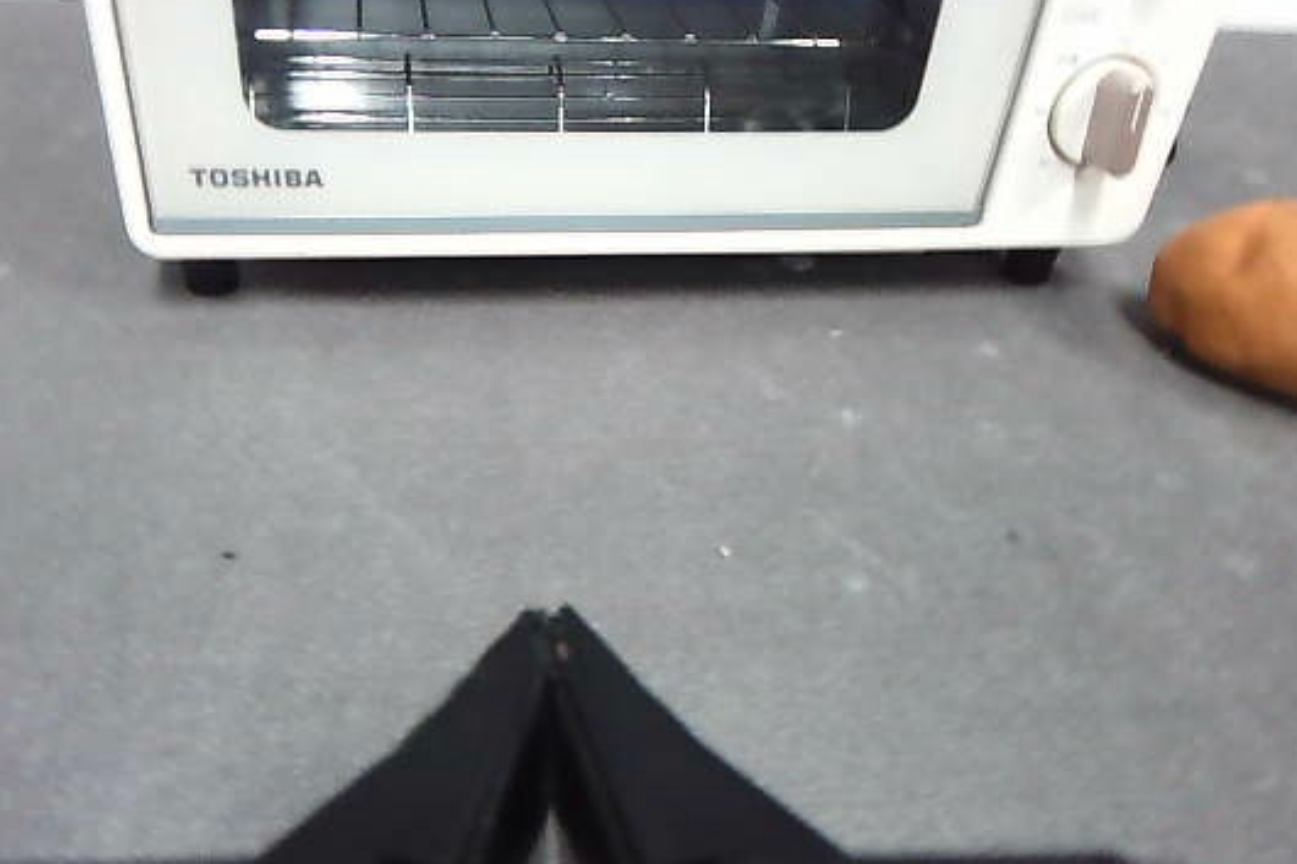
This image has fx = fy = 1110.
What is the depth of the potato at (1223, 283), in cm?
39.4
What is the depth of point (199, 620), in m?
0.274
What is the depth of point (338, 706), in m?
0.255
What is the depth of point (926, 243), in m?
0.405
